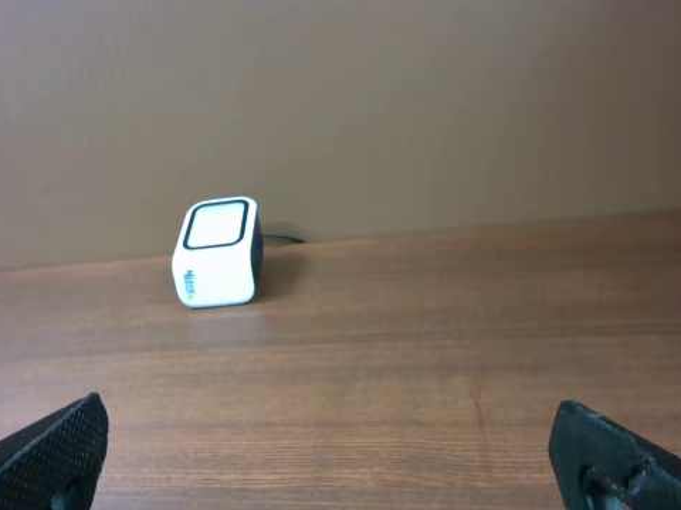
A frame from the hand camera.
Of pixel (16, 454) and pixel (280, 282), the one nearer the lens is pixel (16, 454).
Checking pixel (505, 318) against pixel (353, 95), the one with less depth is pixel (505, 318).
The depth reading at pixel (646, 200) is 594 mm.
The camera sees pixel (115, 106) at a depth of 580 mm.
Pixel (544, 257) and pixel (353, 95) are 292 mm apart.
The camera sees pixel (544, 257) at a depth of 527 mm.
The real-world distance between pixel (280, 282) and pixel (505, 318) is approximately 257 mm.
